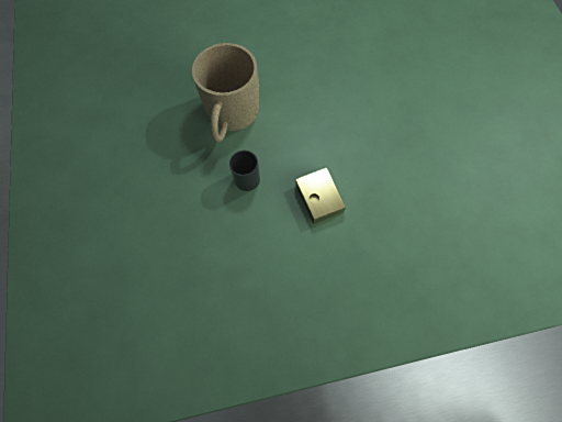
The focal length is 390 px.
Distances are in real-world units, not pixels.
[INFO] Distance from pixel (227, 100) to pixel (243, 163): 0.09 m
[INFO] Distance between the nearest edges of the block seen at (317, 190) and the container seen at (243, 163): 0.05 m
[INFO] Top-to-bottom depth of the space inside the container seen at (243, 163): 0.04 m
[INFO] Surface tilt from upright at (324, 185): 90°
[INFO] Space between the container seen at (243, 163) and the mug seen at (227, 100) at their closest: 0.04 m
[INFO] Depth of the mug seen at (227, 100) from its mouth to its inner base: 0.08 m
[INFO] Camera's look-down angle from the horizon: 69°
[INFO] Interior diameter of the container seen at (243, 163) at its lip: 0.03 m
